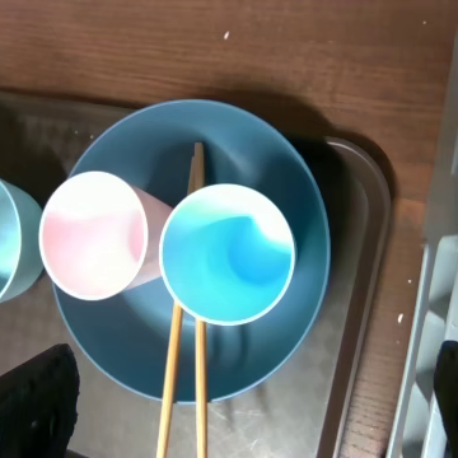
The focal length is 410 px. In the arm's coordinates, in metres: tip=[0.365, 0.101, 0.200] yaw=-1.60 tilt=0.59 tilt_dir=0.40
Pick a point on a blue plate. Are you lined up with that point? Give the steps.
Blue plate: at (141, 150)
Spot straight below the gripper: (318, 310)
Error right in the image ≈ -0.134 m
Error up in the image ≈ 0.113 m
Image right, in the arm's axes = (cos(yaw), sin(yaw)) = (cos(-1.60), sin(-1.60)) = (-0.029, -1.000)
Image up, in the arm's axes = (-sin(yaw), cos(yaw)) = (1.000, -0.029)
Move = error right × image right + error up × image up = -0.134 × (-0.029, -1.000) + 0.113 × (1.000, -0.029) = (0.117, 0.131) m
Goal = tip + move = (0.365, 0.101) + (0.117, 0.131) = (0.482, 0.232) m
Length of the move = √(0.117² + 0.131²) = 0.176 m
Lined up (within 0.02 m)? 0.176 ≥ 0.02, so no
